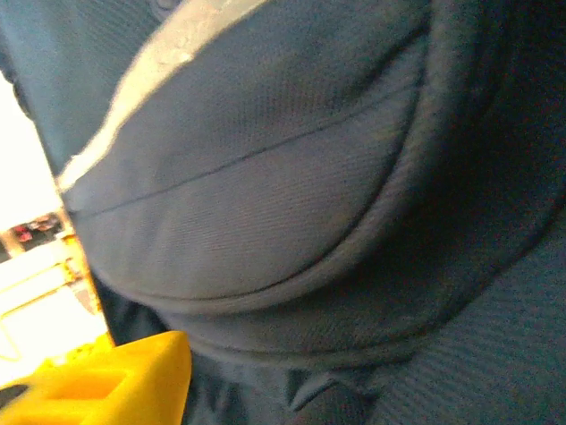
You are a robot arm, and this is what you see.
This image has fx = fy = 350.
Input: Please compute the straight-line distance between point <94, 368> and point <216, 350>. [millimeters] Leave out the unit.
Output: 85
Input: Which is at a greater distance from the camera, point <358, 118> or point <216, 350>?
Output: point <216, 350>
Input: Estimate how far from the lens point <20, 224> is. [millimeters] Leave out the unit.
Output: 421
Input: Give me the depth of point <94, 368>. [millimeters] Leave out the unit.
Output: 71
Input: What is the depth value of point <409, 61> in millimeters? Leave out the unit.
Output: 70
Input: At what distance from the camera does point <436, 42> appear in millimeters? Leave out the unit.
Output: 67
